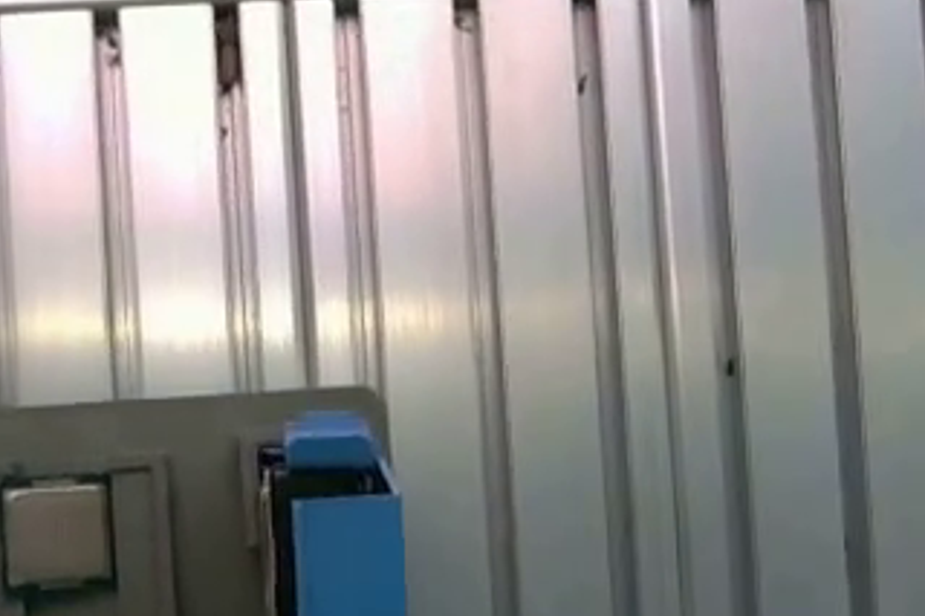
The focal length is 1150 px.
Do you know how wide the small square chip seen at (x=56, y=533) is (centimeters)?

around 3.3 centimetres

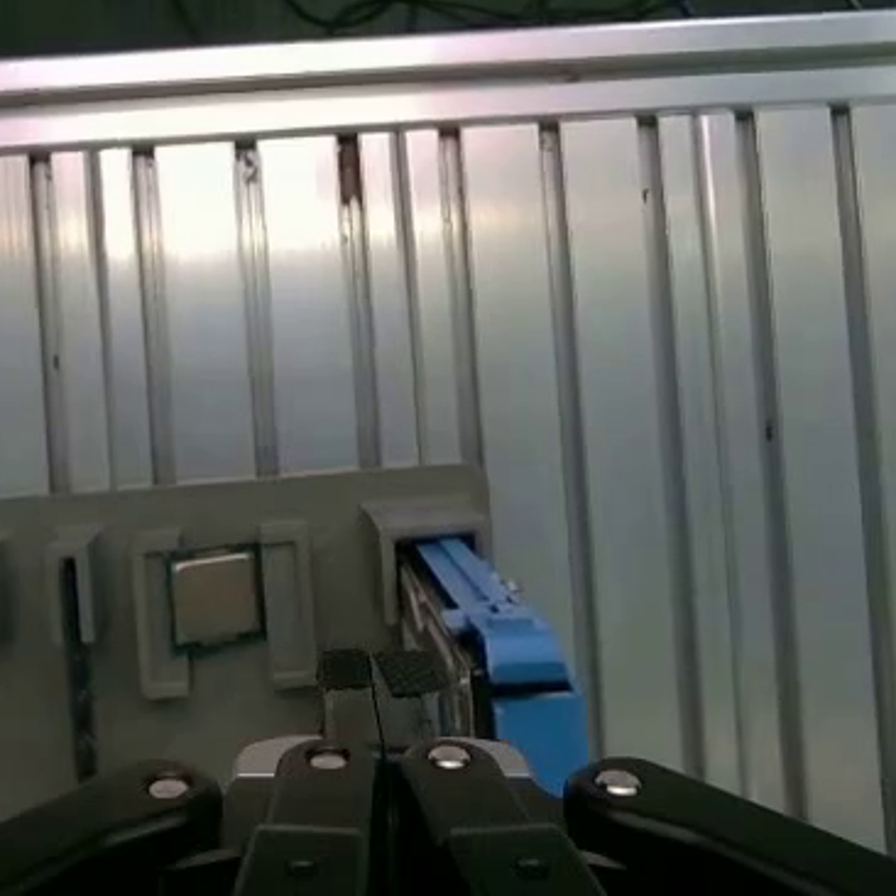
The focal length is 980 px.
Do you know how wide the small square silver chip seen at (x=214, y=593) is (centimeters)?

around 3.2 centimetres

